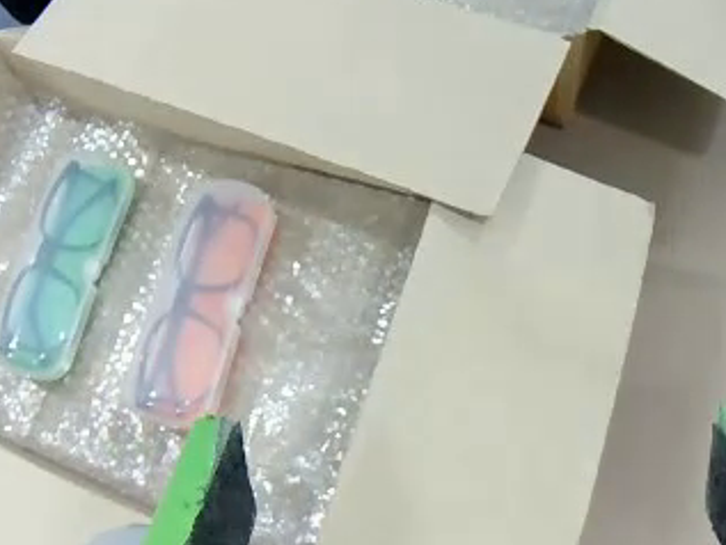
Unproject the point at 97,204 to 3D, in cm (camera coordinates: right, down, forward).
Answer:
(-17.9, -4.2, 53.8)

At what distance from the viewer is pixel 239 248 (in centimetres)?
55.2

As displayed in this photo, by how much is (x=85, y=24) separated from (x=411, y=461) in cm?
37.3

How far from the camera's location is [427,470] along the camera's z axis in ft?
1.237

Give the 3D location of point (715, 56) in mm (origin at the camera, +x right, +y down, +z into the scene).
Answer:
(212, -130, 458)

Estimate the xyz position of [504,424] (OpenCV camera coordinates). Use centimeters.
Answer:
(6.7, 7.3, 39.0)

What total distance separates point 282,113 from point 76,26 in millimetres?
179

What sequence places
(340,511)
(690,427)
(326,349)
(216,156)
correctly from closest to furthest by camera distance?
(340,511)
(690,427)
(326,349)
(216,156)

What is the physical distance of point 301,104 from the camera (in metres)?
0.490

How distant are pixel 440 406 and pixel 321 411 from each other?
13.1cm

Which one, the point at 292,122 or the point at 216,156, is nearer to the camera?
the point at 292,122

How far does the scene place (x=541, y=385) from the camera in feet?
1.311

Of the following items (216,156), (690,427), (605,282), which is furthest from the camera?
(216,156)

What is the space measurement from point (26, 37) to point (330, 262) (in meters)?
0.268

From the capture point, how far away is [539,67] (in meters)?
0.457

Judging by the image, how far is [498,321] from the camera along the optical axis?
16.20 inches

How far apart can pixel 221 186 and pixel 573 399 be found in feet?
0.952

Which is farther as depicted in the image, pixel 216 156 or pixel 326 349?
pixel 216 156

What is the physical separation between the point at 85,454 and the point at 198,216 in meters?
0.177

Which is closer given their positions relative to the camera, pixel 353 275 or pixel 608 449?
pixel 608 449

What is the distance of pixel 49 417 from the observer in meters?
0.527

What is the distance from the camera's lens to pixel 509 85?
46.1 cm

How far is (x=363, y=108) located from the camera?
1.577ft
